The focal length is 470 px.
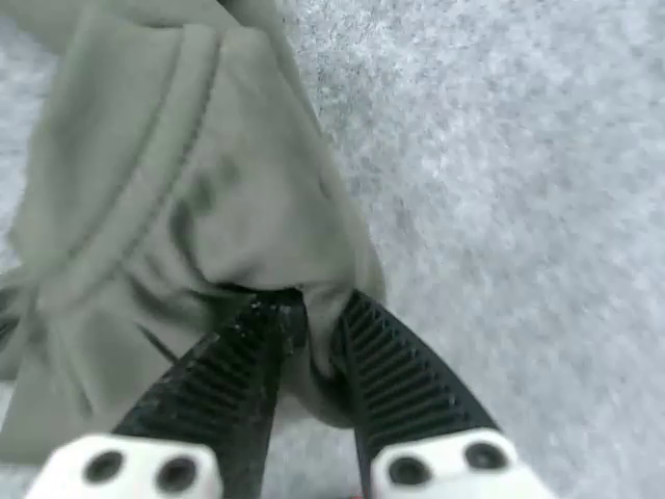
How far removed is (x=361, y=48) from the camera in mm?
162

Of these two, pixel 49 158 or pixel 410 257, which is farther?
pixel 410 257

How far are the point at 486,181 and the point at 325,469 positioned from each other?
0.476 feet

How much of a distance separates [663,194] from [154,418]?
0.729 feet

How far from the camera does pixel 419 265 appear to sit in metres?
0.192

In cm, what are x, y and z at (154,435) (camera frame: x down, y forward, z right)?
(3.3, 8.1, -3.0)

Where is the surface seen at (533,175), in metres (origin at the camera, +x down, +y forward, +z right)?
(-0.027, 0.190, 0.083)

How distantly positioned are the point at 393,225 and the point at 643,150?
112 mm

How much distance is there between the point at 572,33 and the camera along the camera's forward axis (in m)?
0.175

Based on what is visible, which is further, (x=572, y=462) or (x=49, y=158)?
(x=572, y=462)

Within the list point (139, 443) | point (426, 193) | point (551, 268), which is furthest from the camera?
point (551, 268)

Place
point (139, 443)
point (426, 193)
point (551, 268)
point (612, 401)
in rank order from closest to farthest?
point (139, 443) → point (426, 193) → point (551, 268) → point (612, 401)

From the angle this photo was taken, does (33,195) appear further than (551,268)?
No

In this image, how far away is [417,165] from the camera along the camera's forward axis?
179 millimetres

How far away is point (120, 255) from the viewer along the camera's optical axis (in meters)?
0.149

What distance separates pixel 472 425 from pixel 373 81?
12.1cm

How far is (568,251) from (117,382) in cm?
18.4

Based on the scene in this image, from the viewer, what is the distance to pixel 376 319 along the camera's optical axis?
0.117 meters

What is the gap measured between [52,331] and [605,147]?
0.714ft

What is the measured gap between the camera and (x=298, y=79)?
0.521 feet

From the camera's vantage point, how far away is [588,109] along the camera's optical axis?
0.186m

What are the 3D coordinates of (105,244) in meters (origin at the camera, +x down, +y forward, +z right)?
(0.001, 0.149, -0.070)

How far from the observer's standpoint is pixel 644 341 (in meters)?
0.231
